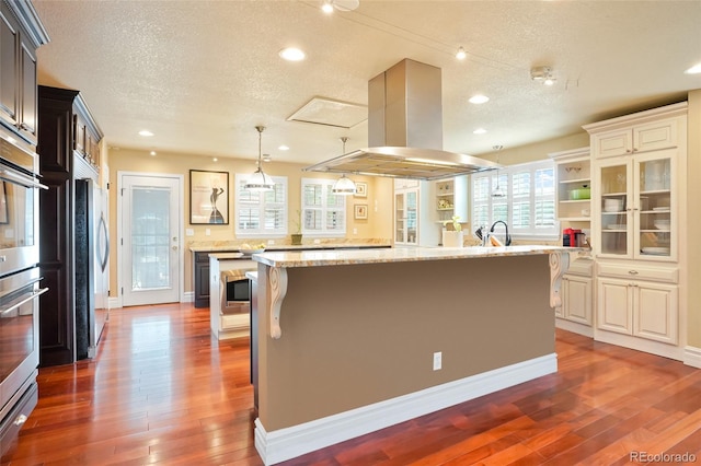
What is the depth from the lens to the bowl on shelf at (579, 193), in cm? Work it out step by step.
Edge pixels: (568, 194), (590, 193)
Physical span parallel to the image plane ~ 26.8 cm
Span in the image = sqrt((590 - 568)**2 + (194 - 193)**2) = 22 px
Focal length ~ 380 px
Distance from the camera = focal length * physical span / span in the image = 380 * 26.8 / 22 = 462.9 cm
